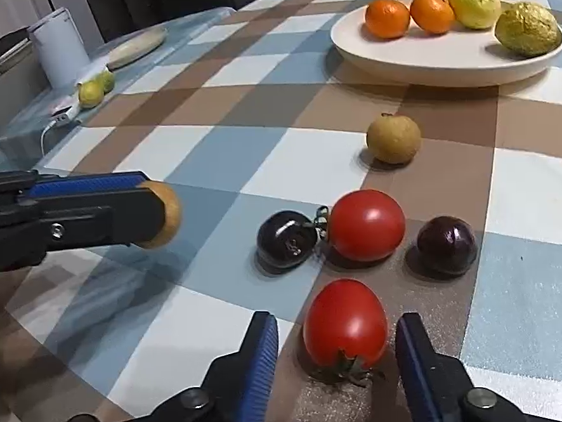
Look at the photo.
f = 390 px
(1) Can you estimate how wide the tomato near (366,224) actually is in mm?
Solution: 31 mm
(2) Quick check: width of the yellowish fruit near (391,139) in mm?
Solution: 28 mm
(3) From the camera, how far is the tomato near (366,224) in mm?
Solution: 152 mm
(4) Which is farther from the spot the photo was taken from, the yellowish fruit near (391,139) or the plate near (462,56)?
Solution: the plate
